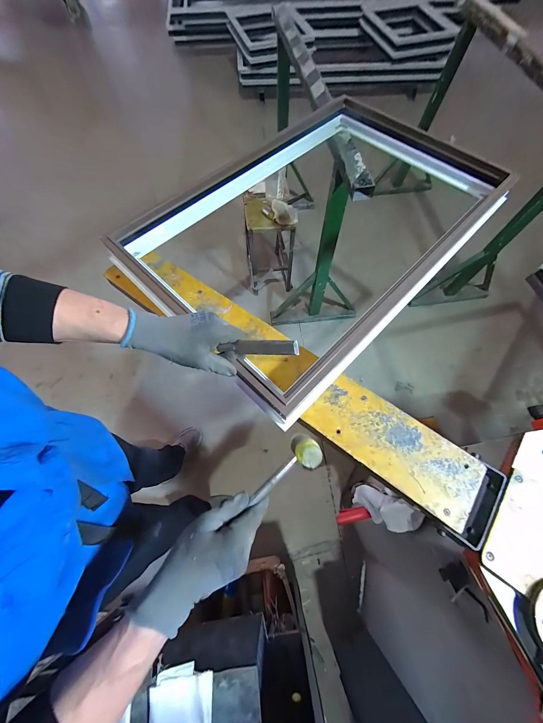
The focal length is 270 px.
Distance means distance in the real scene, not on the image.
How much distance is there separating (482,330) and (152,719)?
1.947 metres

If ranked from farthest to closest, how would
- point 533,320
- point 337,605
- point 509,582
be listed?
1. point 533,320
2. point 337,605
3. point 509,582

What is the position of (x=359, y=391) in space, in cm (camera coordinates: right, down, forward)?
(16.0, 5.5, 50.0)

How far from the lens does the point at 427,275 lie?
0.585 metres

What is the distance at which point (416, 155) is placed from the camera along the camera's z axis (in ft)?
2.499

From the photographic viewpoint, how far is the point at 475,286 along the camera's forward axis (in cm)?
167.4

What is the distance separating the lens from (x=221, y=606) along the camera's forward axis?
89.4 cm

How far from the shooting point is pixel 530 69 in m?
1.020

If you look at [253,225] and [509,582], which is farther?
[253,225]

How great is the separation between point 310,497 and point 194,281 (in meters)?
1.172

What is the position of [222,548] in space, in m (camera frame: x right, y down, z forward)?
(-0.058, 0.221, 0.322)

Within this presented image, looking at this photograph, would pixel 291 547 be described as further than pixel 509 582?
Yes

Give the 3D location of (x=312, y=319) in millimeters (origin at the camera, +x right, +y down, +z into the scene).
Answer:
(245, -247, 1612)

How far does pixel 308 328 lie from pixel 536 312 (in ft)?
3.985

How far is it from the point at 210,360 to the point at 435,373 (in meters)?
1.466

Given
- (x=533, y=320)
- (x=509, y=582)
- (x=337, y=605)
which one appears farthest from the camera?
(x=533, y=320)

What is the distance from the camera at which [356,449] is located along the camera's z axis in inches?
17.93

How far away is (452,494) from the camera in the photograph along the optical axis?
0.428m

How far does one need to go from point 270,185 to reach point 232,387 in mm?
1057

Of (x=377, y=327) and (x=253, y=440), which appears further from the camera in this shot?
(x=253, y=440)

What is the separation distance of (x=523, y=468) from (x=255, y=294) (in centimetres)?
148.1

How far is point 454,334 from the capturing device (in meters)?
1.562

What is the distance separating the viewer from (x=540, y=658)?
35.6 centimetres
